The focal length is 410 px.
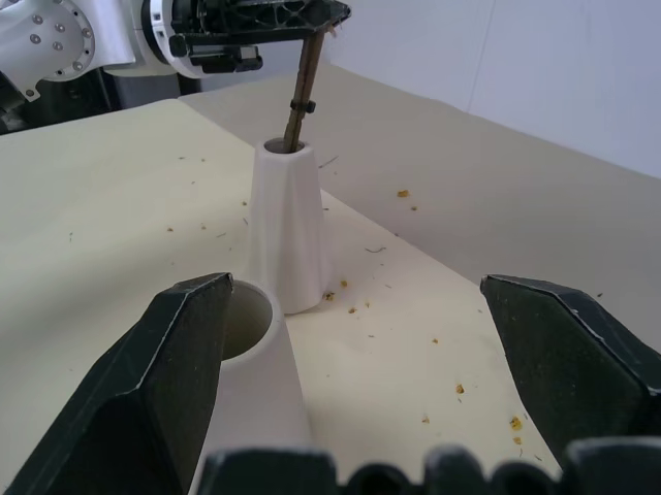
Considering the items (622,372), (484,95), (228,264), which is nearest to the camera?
(622,372)

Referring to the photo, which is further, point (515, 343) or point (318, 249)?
point (318, 249)

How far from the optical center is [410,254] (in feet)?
1.403

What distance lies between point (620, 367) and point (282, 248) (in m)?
0.271

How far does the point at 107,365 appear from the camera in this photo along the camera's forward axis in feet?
0.204

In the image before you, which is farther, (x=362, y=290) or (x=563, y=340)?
(x=362, y=290)

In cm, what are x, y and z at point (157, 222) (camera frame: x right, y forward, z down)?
(-18.7, 45.6, -2.8)

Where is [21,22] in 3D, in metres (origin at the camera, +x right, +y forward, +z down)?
(-0.182, 0.243, -0.135)

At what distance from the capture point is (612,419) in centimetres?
6.2

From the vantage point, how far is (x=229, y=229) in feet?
1.476

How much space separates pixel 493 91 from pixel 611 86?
17.7cm

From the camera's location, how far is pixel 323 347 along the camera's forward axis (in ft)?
1.090

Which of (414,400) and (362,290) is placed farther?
(362,290)

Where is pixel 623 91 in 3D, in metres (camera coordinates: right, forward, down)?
(0.421, 0.569, -0.220)

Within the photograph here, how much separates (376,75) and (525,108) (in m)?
0.325

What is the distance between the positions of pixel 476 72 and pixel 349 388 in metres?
0.627

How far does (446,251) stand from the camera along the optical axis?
0.433 metres

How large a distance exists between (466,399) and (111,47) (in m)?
0.345

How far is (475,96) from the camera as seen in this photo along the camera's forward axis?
72.6cm

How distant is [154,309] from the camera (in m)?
0.074

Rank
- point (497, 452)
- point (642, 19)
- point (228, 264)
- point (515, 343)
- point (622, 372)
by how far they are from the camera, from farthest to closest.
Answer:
point (642, 19)
point (228, 264)
point (497, 452)
point (515, 343)
point (622, 372)

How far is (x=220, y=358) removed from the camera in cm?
9.5

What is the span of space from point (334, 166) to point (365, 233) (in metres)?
0.155
